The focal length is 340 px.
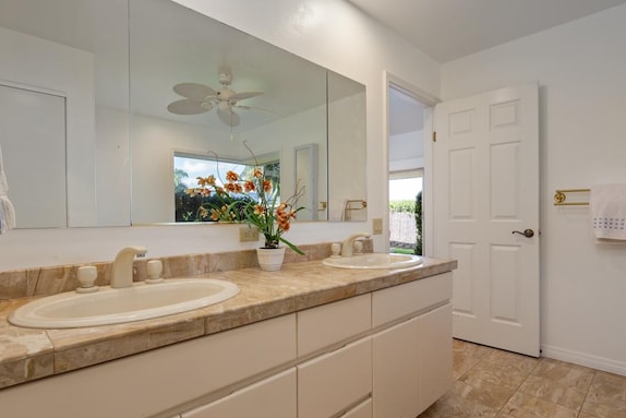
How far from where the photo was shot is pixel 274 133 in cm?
174

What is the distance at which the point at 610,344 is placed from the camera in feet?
7.35

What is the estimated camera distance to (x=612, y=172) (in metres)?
2.20

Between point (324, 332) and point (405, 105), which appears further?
point (405, 105)

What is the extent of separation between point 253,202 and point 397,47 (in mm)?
1745

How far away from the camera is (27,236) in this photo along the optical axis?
104 centimetres

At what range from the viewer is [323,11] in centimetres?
194

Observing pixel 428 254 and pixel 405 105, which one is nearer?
pixel 428 254

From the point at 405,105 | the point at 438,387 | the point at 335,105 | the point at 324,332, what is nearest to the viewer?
the point at 324,332

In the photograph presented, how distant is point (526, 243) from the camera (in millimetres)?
2460

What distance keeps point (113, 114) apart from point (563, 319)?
3002 millimetres

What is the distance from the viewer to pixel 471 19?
231 centimetres

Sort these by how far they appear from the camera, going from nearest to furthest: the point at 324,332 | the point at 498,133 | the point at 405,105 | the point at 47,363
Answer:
the point at 47,363
the point at 324,332
the point at 498,133
the point at 405,105

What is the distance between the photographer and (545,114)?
8.13ft

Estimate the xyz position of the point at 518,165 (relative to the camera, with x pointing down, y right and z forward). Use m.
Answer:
(-0.33, 1.53, 2.50)

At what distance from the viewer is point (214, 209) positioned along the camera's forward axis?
4.85 feet

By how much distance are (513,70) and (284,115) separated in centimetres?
201

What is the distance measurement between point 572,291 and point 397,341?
174 centimetres

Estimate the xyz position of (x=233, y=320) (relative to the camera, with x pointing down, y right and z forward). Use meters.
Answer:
(0.28, -0.20, 0.88)

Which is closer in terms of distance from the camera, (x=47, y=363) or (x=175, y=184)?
(x=47, y=363)

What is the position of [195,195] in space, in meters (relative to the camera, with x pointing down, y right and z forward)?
(-0.06, -0.49, 1.43)

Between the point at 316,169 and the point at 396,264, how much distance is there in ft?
2.33

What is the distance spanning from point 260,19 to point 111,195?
3.56 ft
